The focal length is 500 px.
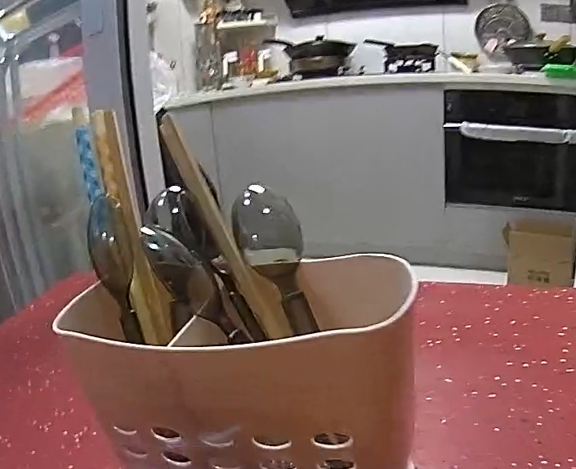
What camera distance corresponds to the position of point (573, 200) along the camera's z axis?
64.25 inches

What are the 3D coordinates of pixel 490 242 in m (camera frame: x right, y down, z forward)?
(0.771, 0.016, 1.831)

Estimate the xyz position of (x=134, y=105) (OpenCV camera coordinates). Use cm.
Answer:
(-20.5, -17.3, 62.8)

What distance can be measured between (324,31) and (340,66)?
1.250ft

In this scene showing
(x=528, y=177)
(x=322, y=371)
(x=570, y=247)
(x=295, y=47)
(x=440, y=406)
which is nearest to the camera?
(x=322, y=371)

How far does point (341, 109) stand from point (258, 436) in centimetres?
188.7

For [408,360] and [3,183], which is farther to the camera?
[3,183]

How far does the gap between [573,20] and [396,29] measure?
81.8cm

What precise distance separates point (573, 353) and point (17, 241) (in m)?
0.879

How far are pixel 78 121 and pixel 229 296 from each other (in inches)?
5.58

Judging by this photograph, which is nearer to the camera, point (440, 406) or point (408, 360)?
point (408, 360)

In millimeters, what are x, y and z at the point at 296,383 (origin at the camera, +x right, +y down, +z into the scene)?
(2, 51, 170)

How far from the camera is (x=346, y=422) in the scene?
0.572ft

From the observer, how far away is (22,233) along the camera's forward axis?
2.685 feet

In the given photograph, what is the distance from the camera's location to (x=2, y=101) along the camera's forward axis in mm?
758

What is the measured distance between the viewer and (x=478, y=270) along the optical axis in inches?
73.43

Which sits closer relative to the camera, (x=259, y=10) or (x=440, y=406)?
(x=440, y=406)

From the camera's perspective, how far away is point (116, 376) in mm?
192

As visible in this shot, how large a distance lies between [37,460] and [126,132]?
0.419 meters

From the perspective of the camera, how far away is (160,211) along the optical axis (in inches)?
10.12

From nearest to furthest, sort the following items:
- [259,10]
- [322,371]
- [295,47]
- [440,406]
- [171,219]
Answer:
[322,371] < [171,219] < [440,406] < [295,47] < [259,10]

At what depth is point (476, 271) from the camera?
186.7 centimetres

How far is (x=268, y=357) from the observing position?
168 mm
